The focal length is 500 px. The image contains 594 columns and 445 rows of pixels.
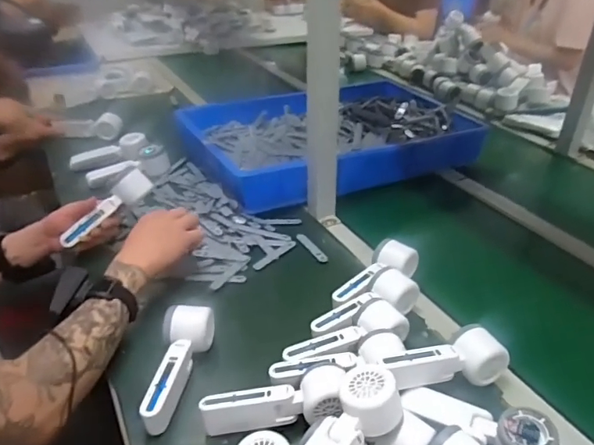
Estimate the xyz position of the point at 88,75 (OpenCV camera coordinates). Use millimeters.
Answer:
(-607, -430, 1513)

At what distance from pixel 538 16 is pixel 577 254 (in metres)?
1.199

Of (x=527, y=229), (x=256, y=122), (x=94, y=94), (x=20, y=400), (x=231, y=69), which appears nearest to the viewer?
(x=20, y=400)

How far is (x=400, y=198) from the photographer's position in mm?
1043

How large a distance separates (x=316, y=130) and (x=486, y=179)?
2.568ft

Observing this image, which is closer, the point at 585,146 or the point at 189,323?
the point at 189,323

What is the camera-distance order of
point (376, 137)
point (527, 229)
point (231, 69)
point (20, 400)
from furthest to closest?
1. point (231, 69)
2. point (376, 137)
3. point (527, 229)
4. point (20, 400)

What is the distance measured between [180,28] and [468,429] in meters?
1.824

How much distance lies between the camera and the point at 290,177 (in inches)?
36.40

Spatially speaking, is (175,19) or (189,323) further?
(175,19)

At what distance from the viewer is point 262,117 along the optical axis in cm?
113.3

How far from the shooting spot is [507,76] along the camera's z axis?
140.6cm

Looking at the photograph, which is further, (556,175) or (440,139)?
(556,175)

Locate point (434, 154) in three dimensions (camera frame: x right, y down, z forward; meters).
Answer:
(0.289, -0.144, 1.041)

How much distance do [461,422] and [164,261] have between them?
1.425 ft

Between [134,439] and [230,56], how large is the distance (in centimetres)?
161.1

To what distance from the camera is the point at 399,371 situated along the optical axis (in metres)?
0.539

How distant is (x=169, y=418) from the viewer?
0.555 meters

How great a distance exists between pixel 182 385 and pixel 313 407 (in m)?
0.163

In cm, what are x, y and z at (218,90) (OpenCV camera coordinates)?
(-29.0, -48.8, 189.0)

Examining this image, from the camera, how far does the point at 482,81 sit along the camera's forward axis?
1.463 meters

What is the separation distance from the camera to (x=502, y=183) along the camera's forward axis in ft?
4.512

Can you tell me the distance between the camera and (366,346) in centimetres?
59.4
